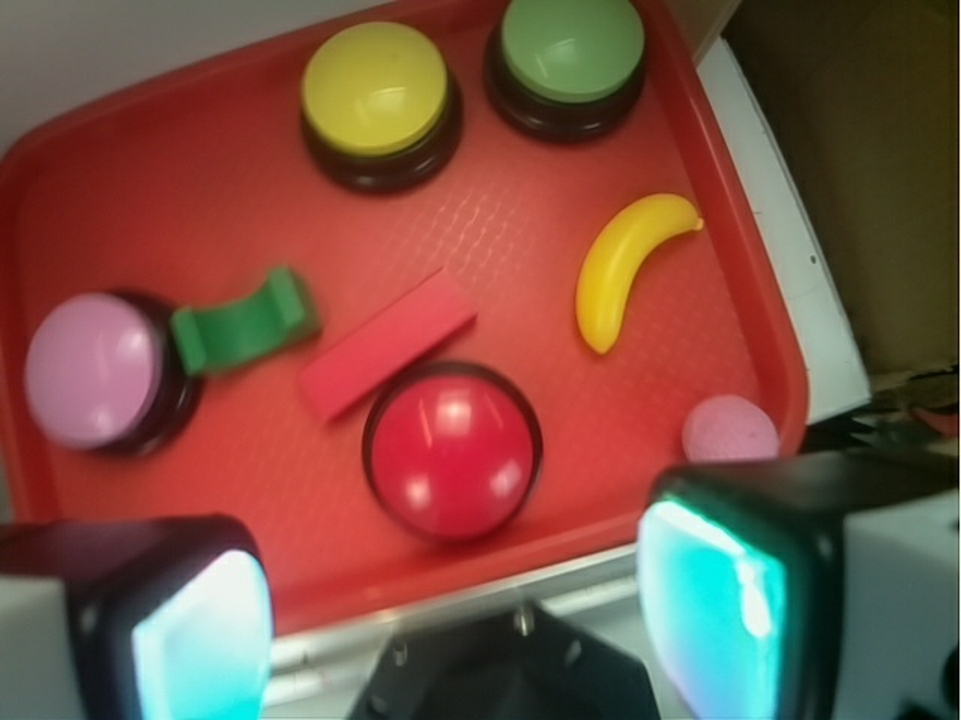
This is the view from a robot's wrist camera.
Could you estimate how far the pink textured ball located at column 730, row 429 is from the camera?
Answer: Estimated at 225 millimeters.
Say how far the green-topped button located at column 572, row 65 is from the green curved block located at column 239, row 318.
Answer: 210 millimeters or so.
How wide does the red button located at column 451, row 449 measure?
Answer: About 84 millimeters across.
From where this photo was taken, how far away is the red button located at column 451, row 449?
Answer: The red button located at column 451, row 449 sits about 225 millimeters away.
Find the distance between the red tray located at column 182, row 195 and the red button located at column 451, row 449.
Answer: About 207 millimeters.
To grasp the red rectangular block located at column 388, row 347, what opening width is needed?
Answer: Looks like 30 millimeters.
